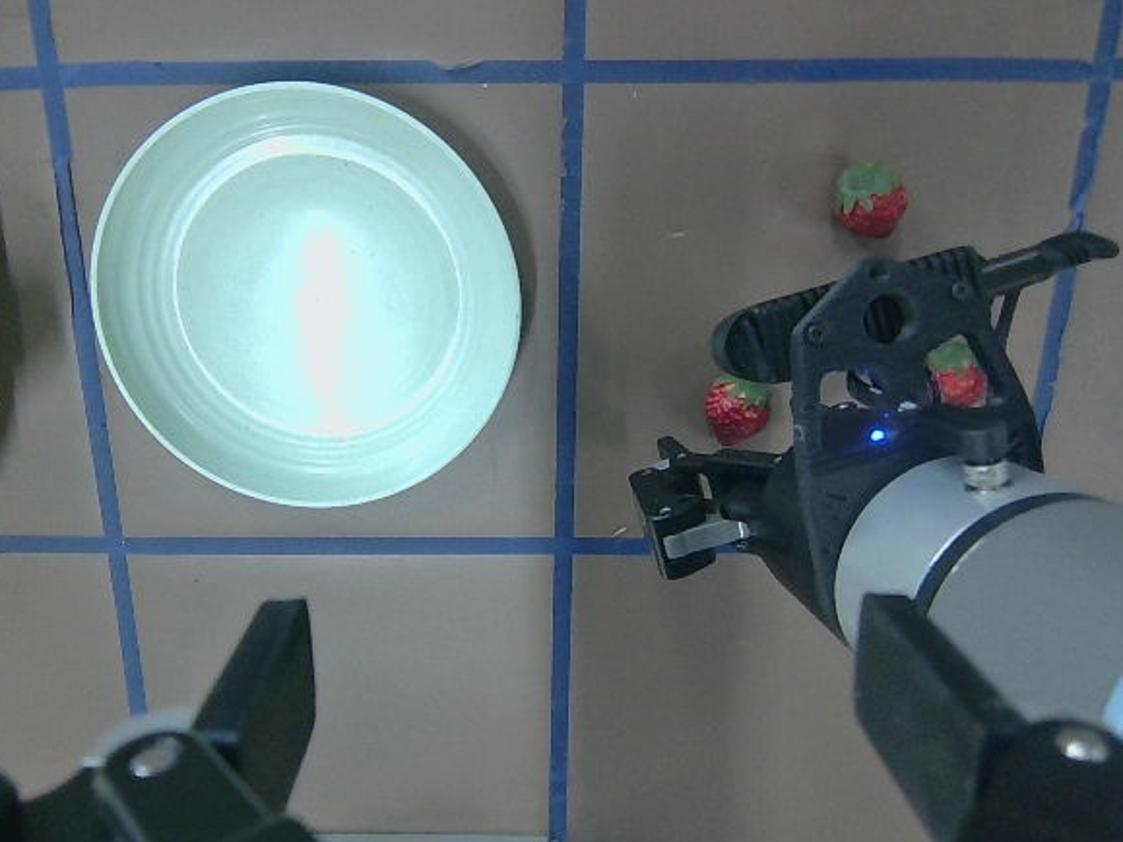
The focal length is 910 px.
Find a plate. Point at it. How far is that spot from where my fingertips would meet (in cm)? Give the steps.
Where the fingertips would meet: at (583, 613), depth ≈ 15.9 cm
Plate: at (301, 274), depth ≈ 43.2 cm
Forward = object depth - fingertip depth = 43.2 - 15.9 = 27.3 cm
Right of the fingertips ≈ -11.5 cm
Down from the fingertips ≈ -9.5 cm
Total distance = √(forward² + right² + down²) = √(27.3² + (-11.5)² + (-9.5)²) = 31.1 cm
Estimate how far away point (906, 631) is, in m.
0.128
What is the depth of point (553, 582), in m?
0.490
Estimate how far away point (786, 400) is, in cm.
45.7
